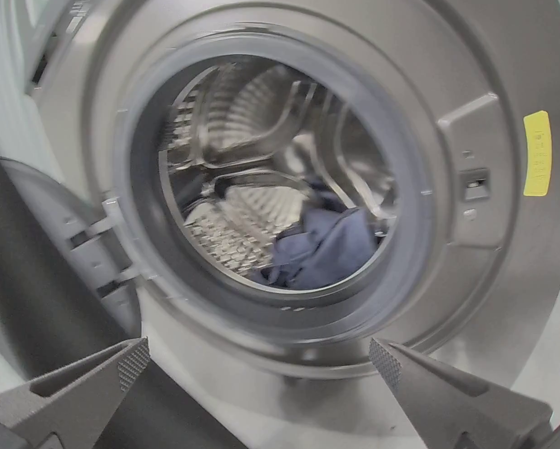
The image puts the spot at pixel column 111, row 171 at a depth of 24.5cm.
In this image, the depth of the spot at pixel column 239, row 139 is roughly 48.9cm.
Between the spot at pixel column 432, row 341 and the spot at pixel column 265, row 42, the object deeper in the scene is the spot at pixel column 432, row 341.
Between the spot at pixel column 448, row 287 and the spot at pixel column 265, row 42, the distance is 23.2cm.
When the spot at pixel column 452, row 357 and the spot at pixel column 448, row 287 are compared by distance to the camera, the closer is the spot at pixel column 448, row 287.
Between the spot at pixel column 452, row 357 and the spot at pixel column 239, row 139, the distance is 51.2cm.
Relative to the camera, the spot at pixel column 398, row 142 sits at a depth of 13.8cm.
